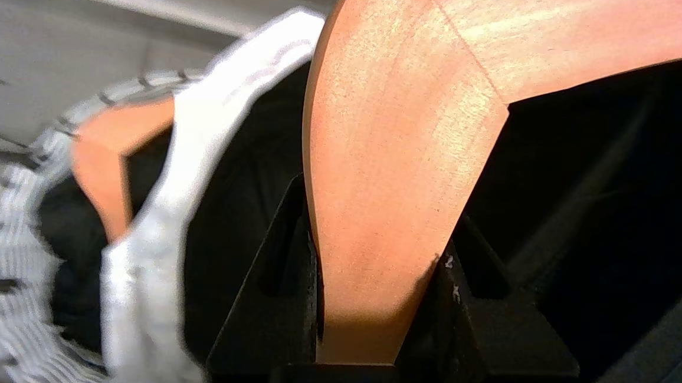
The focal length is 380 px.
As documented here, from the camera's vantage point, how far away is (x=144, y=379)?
333 millimetres

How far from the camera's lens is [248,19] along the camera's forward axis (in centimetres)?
65.1

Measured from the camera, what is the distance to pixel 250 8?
62.4 centimetres

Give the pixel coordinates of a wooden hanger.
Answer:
[400,158]

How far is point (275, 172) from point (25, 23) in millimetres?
634

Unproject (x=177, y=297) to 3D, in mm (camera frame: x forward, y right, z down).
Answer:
(357, -153, 99)

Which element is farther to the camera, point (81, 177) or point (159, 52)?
point (159, 52)

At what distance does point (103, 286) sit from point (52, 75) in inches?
20.13

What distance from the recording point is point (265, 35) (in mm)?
389

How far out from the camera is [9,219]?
34.1 cm

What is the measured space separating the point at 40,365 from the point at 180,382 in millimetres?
124

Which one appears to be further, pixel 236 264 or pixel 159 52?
pixel 159 52

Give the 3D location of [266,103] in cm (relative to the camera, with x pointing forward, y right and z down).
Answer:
(37.5, -7.2, -8.6)

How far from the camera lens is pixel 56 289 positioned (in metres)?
0.361

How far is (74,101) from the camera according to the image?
664mm

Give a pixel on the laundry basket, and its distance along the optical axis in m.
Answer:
(10,289), 0.332 m

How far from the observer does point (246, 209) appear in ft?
1.183

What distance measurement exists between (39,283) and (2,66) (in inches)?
20.19
